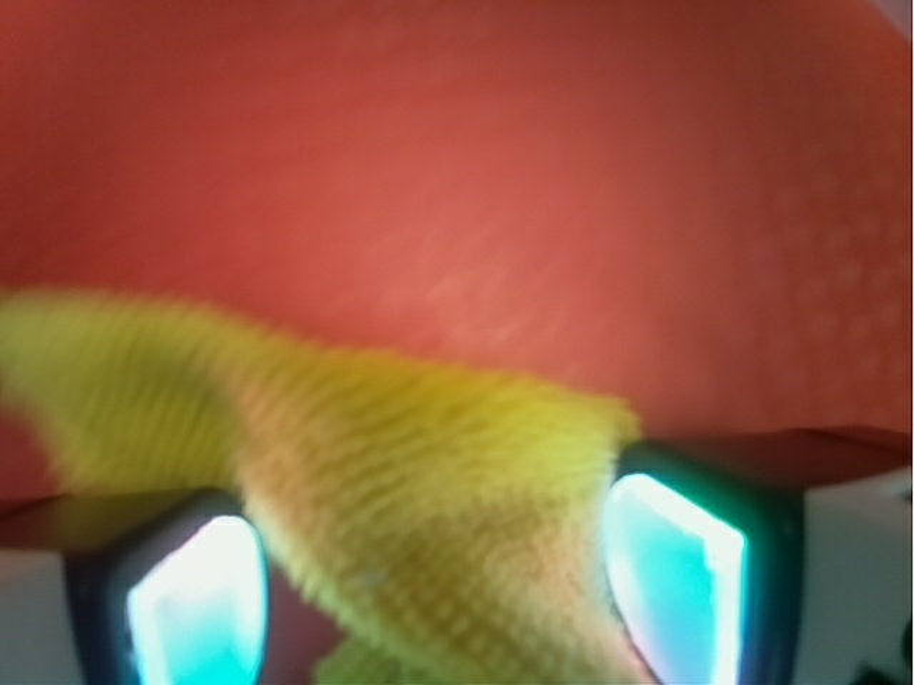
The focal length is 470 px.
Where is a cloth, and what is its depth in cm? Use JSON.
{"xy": [416, 501], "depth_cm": 8.0}
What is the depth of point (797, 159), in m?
0.093
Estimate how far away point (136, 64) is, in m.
0.088
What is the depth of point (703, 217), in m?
0.091
